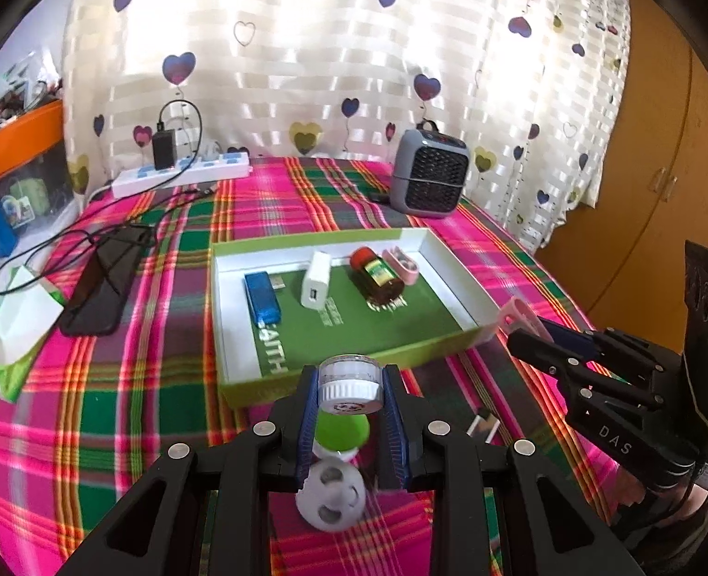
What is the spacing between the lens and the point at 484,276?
13.30 inches

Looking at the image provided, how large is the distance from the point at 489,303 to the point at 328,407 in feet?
0.672

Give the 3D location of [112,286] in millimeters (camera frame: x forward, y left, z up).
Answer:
(205, 235, 5)

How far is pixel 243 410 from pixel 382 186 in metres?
0.445

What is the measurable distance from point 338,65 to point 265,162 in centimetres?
24.2

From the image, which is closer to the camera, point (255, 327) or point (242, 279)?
point (255, 327)

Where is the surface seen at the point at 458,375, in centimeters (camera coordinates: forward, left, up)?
(22.4, -9.0, -7.4)

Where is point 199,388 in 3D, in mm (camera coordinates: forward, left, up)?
(172, 109, -70)

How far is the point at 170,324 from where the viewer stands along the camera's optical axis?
203 millimetres

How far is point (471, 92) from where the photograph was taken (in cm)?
48.9

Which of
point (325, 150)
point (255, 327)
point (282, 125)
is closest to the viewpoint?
point (255, 327)

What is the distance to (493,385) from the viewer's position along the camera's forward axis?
0.725 ft

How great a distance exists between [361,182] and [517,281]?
31.5 cm

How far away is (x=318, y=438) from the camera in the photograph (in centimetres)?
14.0

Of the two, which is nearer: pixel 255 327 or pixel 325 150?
pixel 255 327

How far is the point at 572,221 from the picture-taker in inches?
32.06

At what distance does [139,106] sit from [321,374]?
58.3 cm

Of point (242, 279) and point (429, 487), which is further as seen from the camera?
point (242, 279)

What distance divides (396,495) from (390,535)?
0.028 meters

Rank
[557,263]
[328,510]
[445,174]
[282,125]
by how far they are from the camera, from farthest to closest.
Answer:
[557,263]
[282,125]
[445,174]
[328,510]

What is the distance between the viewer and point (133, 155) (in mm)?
399

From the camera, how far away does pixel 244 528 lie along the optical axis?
38 millimetres

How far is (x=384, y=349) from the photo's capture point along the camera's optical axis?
0.229 meters
